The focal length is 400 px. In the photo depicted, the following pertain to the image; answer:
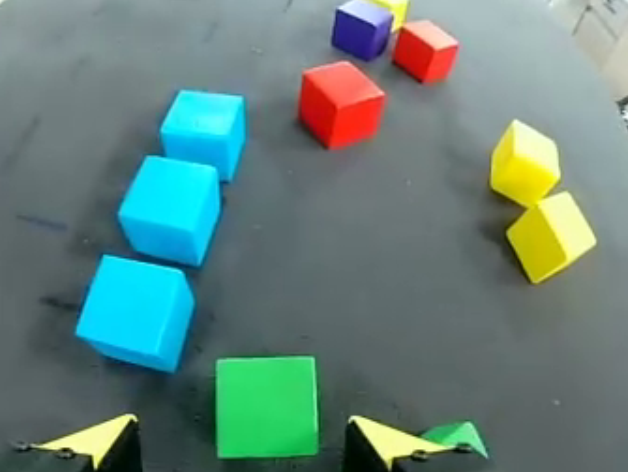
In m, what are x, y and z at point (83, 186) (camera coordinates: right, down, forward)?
(-0.112, -0.027, 0.170)

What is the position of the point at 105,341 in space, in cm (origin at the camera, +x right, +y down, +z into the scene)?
(-6.4, 3.2, 10.6)

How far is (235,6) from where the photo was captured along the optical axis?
0.907ft

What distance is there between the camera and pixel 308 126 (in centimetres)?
20.5

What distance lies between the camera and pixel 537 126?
0.249m

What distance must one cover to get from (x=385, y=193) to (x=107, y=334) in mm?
138

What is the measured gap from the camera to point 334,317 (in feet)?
0.504

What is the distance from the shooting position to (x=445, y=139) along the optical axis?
0.220 m

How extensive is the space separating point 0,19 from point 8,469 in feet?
1.427

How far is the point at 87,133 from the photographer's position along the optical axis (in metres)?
0.189

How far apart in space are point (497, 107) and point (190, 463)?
0.278 m

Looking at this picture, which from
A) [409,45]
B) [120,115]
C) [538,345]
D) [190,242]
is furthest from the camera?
[409,45]

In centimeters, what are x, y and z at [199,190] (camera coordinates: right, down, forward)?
(-4.2, -1.8, 14.2)

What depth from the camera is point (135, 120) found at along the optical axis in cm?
19.7

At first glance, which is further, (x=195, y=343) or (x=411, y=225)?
(x=411, y=225)

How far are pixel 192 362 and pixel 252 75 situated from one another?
17.2 cm

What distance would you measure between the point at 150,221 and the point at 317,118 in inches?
4.02

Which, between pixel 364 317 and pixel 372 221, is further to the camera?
pixel 372 221

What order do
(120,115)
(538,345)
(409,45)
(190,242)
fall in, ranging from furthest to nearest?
(409,45) → (120,115) → (538,345) → (190,242)

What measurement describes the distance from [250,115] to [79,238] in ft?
0.362

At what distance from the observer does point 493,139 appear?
229 millimetres

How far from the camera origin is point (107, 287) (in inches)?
4.52
